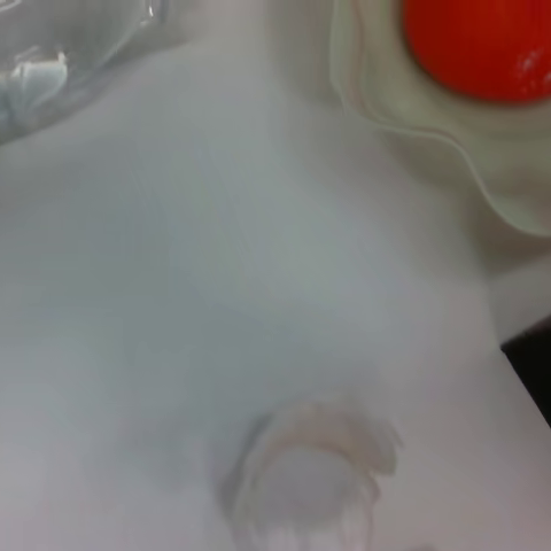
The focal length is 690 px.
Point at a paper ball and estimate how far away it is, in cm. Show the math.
Position in the image: (311, 482)
Endpoints: (227, 474), (393, 474)
Apparent size = 393 − 227 = 166 px
Actual size ≈ 6.2 cm
Distance from the camera = focal length × actual size / apparent size = 690 × 6.2 / 166 = 25.8 cm
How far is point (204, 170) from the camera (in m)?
0.29
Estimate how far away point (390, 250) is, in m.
0.29
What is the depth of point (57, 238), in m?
0.27
